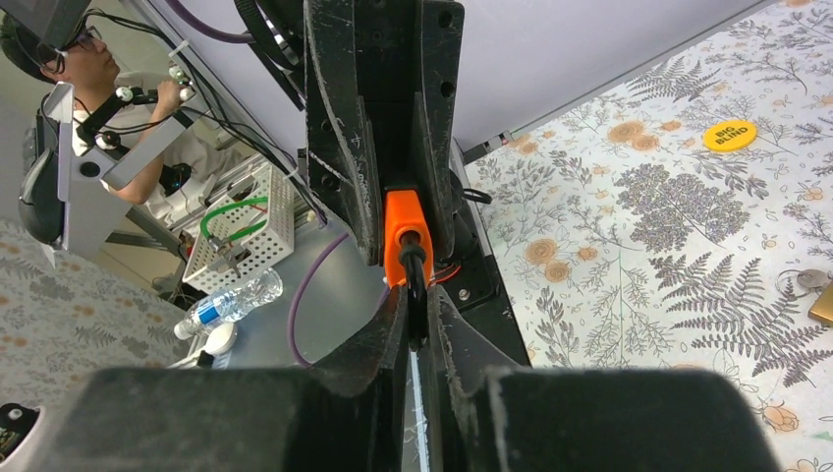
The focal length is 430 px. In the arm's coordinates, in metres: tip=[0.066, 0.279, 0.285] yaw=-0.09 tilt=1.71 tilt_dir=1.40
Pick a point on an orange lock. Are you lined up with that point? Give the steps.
Orange lock: at (403, 208)
Spot straight below the gripper: below the image
Offset right in the image ≈ -0.003 m
Offset up in the image ≈ 0.040 m
Image right, in the arm's axes = (cos(yaw), sin(yaw)) = (cos(-0.09), sin(-0.09)) = (0.996, -0.090)
Image up, in the arm's axes = (-sin(yaw), cos(yaw)) = (0.090, 0.996)
Move = offset right × image right + offset up × image up = -0.003 × (0.996, -0.090) + 0.040 × (0.090, 0.996) = (0.001, 0.040) m
Target = tip + move = (0.066, 0.279) + (0.001, 0.040) = (0.067, 0.319) m
Distance to move = √(0.001² + 0.040²) = 0.040 m
Lined up (within 0.02 m)? 0.040 ≥ 0.02, so no
